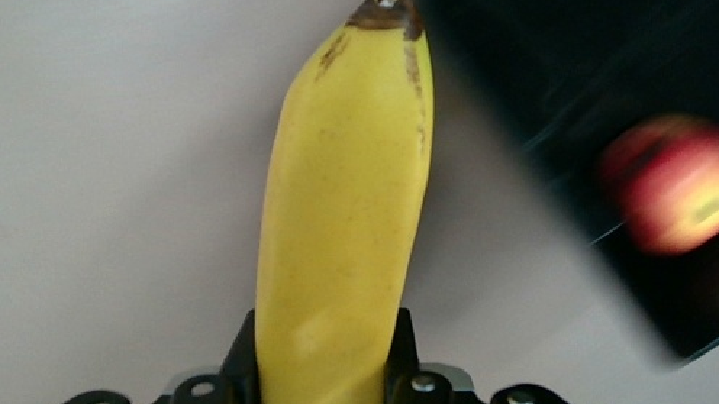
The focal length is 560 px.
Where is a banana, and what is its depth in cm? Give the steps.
Pixel: (351, 148)
Opposite edges: (263, 221), (412, 242)
Span in the image = √((412 − 263)² + (242 − 221)²) = 150 px
Actual span ≈ 3.6 cm
Depth = focal length × actual span ÷ span in the image = 560 × 3.6 ÷ 150 = 13.4 cm
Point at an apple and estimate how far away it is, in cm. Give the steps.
Pixel: (680, 177)
Opposite edges: (650, 119), (713, 234)
Span in the image = √((713 − 650)² + (234 − 119)²) = 131 px
Actual span ≈ 7.2 cm
Depth = focal length × actual span ÷ span in the image = 560 × 7.2 ÷ 131 = 30.8 cm
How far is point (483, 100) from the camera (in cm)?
33.0
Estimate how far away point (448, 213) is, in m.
0.35
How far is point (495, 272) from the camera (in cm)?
37.2
